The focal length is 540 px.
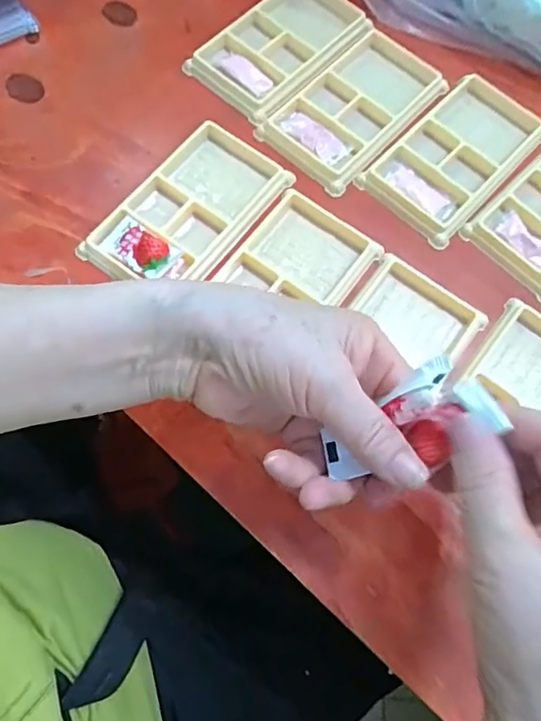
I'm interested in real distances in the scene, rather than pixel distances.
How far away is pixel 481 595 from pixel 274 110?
34.4 centimetres

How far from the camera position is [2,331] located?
23.7cm

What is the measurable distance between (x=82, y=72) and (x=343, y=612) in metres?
0.420

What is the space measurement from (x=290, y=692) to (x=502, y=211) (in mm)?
412

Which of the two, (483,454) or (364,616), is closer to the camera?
(483,454)

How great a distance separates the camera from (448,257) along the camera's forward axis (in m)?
0.376

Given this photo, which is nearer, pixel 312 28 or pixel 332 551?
pixel 332 551

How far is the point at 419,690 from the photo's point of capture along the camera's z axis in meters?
0.286

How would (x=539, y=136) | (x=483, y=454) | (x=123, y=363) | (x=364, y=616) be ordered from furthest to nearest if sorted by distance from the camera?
(x=539, y=136)
(x=364, y=616)
(x=123, y=363)
(x=483, y=454)

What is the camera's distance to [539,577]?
186 mm

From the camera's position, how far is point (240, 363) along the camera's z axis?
0.230 metres

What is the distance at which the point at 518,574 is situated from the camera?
0.619 ft

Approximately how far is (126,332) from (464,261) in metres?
0.247

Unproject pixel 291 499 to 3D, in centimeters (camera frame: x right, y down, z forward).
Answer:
(1.2, 8.2, 32.0)

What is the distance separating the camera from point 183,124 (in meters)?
0.397

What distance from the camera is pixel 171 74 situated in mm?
419

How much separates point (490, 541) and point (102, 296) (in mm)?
187

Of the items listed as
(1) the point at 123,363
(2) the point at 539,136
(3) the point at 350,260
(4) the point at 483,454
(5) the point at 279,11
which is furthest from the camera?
(5) the point at 279,11

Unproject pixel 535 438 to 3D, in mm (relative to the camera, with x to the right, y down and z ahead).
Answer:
(107, 32, 216)

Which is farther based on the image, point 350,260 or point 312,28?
point 312,28

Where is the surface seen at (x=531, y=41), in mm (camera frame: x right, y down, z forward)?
(198, -242, 405)

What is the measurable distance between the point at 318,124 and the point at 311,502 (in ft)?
0.912

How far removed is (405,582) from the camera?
30.3 cm
